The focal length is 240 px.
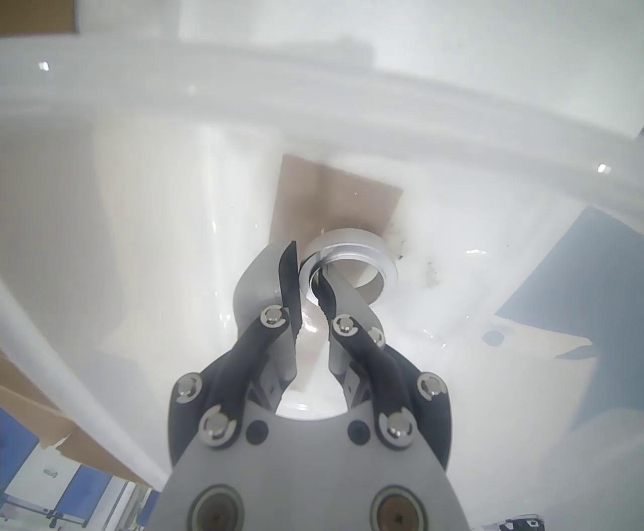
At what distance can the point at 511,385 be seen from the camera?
0.645ft

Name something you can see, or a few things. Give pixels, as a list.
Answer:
- metal ring [352, 237]

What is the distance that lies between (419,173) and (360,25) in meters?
0.07

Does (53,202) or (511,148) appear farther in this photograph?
(53,202)

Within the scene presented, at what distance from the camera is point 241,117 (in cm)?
11.0

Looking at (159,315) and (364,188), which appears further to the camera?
(159,315)

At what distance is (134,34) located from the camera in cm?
9.6

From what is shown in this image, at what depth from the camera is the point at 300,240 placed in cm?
14.2

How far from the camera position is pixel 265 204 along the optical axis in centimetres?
13.2

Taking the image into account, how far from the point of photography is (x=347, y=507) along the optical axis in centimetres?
4.5

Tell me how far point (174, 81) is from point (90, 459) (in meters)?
0.61

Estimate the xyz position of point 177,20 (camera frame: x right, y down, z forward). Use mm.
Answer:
(-56, -103, 92)

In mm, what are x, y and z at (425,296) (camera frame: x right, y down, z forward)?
(75, 21, 156)

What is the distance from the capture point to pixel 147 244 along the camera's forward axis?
0.16m

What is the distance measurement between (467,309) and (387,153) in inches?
4.56

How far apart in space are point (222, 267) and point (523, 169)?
0.579 feet

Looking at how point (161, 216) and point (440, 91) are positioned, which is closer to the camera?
point (440, 91)

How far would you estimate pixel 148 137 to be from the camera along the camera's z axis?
12.0 centimetres
